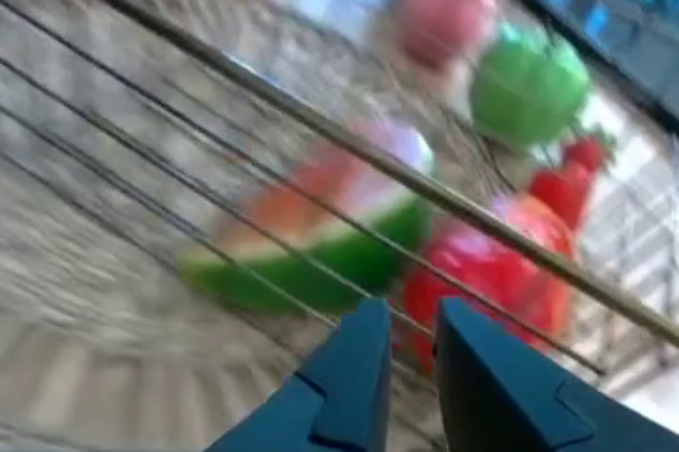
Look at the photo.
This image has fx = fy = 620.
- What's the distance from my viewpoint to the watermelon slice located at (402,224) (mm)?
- Looks like 268 mm.
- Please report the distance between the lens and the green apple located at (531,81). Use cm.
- Looks like 38.6 cm.
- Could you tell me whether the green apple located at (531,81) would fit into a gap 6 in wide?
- yes
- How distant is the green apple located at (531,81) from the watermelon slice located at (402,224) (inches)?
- ~6.8 in
